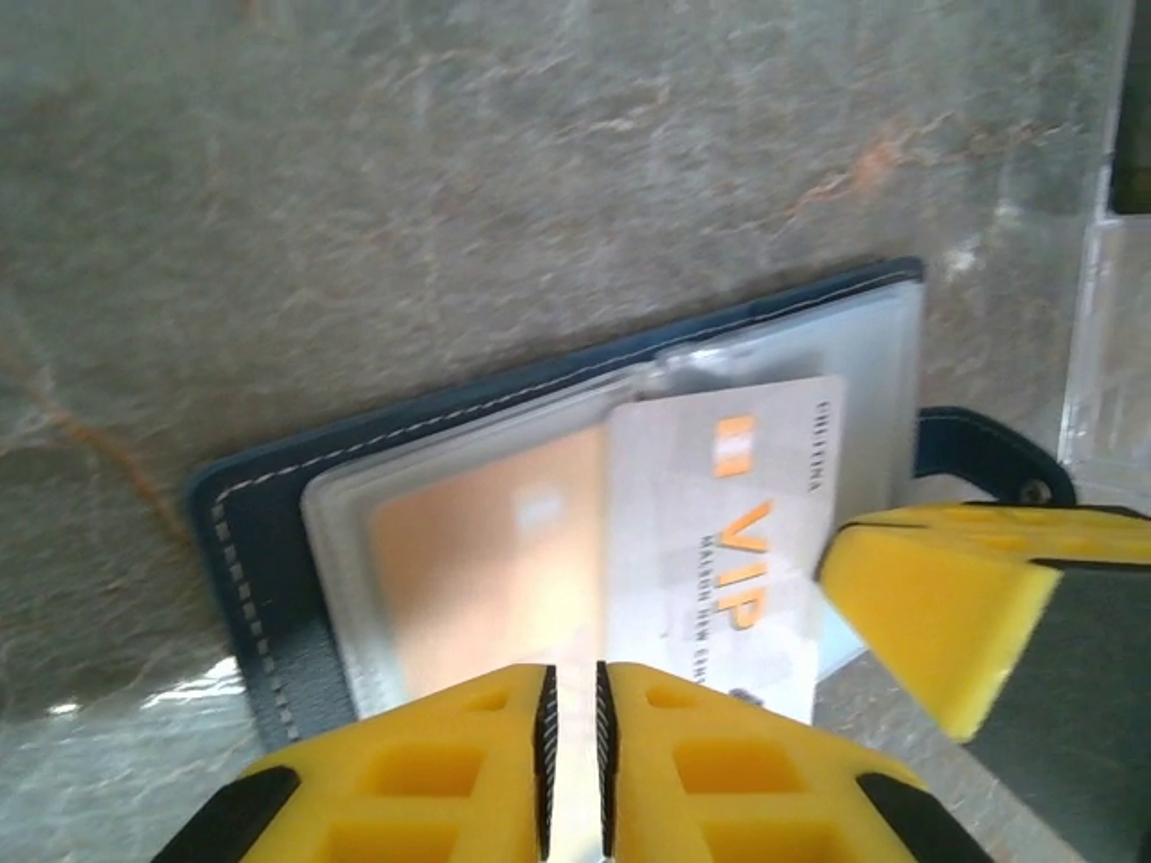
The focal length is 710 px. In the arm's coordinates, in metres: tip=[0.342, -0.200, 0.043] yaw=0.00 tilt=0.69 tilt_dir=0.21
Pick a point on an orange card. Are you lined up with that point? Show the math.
Orange card: pixel (468, 540)
Where the gripper would land if it went straight down: (478, 614)
Error right in the image ≈ -0.001 m
Error up in the image ≈ 0.013 m
Image right, in the arm's axes = (cos(yaw), sin(yaw)) = (cos(0.00), sin(0.00)) = (1.000, 0.000)
Image up, in the arm's axes = (-sin(yaw), cos(yaw)) = (0.000, 1.000)
Move = error right × image right + error up × image up = -0.001 × (1.000, 0.000) + 0.013 × (0.000, 1.000) = (-0.001, 0.013) m
Goal = tip + move = (0.342, -0.200) + (-0.001, 0.013) = (0.341, -0.187) m
Length of the move = √((-0.001)² + 0.013²) = 0.013 m
Lined up (within 0.02 m)? 0.013 < 0.02, so yes
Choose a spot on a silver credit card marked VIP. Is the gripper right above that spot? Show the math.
Silver credit card marked VIP: pixel (720, 540)
Where the gripper would land if it went straight down: (478, 614)
Error right in the image ≈ 0.049 m
Error up in the image ≈ 0.000 m
Image right, in the arm's axes = (cos(yaw), sin(yaw)) = (cos(0.00), sin(0.00)) = (1.000, 0.000)
Image up, in the arm's axes = (-sin(yaw), cos(yaw)) = (0.000, 1.000)
Move = error right × image right + error up × image up = 0.049 × (1.000, 0.000) + 0.000 × (0.000, 1.000) = (0.049, 0.000) m
Goal = tip + move = (0.342, -0.200) + (0.049, 0.000) = (0.391, -0.200) m
Length of the move = √(0.049² + 0.000²) = 0.049 m
Lined up (within 0.02 m)? 0.049 ≥ 0.02, so no
